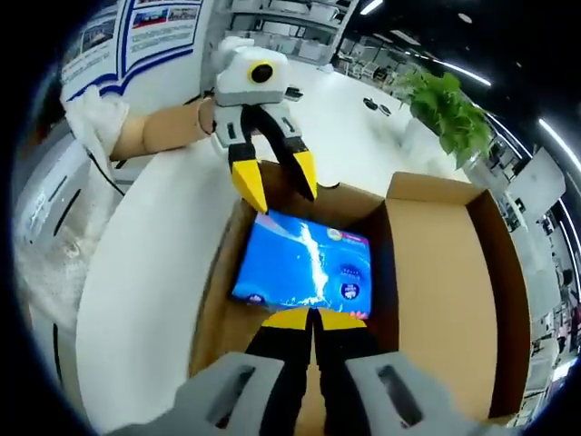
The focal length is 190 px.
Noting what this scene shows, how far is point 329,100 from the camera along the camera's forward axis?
64.1 cm

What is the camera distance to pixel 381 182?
40.7cm

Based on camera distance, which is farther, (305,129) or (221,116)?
(305,129)

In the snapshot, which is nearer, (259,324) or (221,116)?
(221,116)

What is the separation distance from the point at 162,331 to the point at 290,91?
0.691m

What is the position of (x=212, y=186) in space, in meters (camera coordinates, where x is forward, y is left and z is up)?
(0.269, 0.145, 0.054)

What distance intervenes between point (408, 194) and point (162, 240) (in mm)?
321

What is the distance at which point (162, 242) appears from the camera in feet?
0.646

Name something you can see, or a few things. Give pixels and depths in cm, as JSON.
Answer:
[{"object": "white table", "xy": [146, 272], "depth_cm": 16.9}, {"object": "blue tissue pack", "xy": [305, 265], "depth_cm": 17.7}, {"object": "open shoe box", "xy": [436, 272], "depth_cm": 16.0}]

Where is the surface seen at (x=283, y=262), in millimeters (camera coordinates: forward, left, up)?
(173, 21, -38)

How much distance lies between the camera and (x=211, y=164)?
0.292m

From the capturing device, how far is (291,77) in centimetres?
73.2

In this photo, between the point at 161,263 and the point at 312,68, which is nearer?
the point at 161,263

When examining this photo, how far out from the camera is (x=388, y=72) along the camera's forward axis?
3.828 metres

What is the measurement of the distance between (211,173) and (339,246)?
232 mm

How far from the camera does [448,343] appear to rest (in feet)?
0.373

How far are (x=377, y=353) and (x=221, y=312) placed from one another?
0.529ft

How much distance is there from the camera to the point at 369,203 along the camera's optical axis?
224 mm
